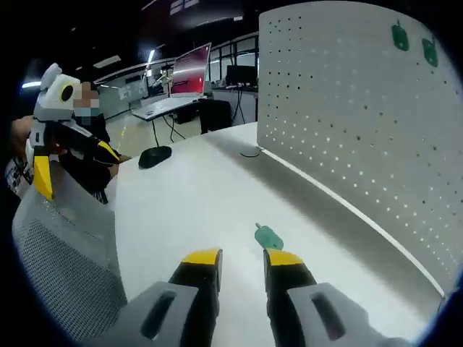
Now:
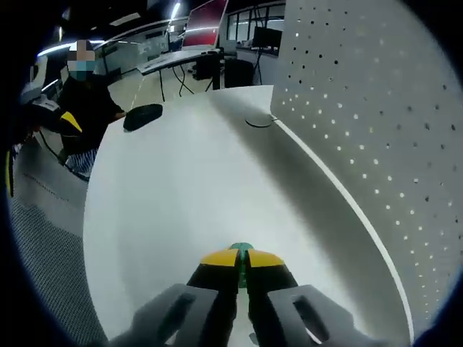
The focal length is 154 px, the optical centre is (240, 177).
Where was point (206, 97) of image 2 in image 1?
[203, 138]
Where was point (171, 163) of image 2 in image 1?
[194, 189]
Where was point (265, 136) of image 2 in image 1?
[258, 163]
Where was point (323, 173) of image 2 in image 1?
[305, 179]
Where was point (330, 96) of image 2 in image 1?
[298, 124]
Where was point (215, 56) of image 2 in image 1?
[203, 103]
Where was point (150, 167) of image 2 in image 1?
[176, 193]
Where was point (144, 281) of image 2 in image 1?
hidden
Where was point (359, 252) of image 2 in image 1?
[347, 222]
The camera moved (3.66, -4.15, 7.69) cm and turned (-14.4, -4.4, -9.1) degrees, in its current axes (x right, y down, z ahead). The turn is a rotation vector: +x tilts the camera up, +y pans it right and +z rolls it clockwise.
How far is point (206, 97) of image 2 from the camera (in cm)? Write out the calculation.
Match in image 1: (203, 138)
Lens distortion: too large to triangulate
Depth by eye ≈ 35.6 cm
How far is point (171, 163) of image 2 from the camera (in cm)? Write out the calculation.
Match in image 1: (194, 189)
Lens distortion: too large to triangulate
Depth by eye ≈ 20.7 cm
